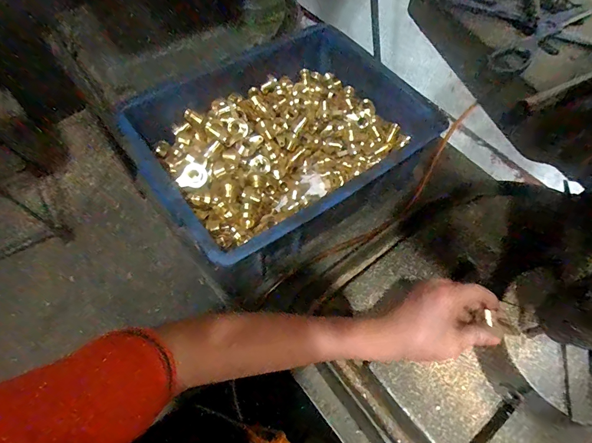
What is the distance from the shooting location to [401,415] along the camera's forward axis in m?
0.42

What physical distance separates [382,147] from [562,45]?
258 millimetres

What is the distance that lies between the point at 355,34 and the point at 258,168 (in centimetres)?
128.6

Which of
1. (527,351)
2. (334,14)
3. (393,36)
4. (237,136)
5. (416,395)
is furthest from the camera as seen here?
(334,14)

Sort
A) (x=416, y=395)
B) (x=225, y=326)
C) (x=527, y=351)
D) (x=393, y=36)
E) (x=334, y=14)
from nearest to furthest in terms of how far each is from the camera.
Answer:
(x=225, y=326) < (x=527, y=351) < (x=416, y=395) < (x=393, y=36) < (x=334, y=14)

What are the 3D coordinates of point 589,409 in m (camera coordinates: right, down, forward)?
(0.285, 0.183, 0.341)

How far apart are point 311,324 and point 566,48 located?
0.41 m

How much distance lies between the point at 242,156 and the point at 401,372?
37.8 cm

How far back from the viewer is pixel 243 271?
0.44 meters

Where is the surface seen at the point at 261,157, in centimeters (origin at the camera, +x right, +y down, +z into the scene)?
(-5.4, -10.1, 55.3)

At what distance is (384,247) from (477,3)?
32.0 cm

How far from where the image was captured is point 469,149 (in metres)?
1.34

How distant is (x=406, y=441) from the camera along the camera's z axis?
41.2 cm

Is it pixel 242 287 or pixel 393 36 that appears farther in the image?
pixel 393 36

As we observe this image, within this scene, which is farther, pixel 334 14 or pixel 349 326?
pixel 334 14

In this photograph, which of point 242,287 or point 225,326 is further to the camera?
point 242,287

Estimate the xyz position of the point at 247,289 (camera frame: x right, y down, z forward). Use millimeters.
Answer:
(-68, 95, 488)

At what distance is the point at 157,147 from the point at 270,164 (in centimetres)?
17.2

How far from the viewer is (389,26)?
1.30 metres

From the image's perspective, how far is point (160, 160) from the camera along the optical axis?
48.5 cm

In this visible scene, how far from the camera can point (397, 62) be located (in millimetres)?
1376

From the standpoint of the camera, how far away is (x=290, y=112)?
1.968ft

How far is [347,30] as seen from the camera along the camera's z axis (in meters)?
1.53
